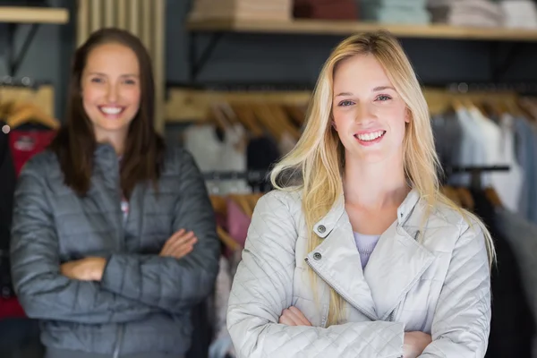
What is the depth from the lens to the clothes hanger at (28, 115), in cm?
402.0
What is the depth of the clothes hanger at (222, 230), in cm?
368.0
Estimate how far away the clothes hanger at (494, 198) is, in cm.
383.7
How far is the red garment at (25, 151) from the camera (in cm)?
382.8
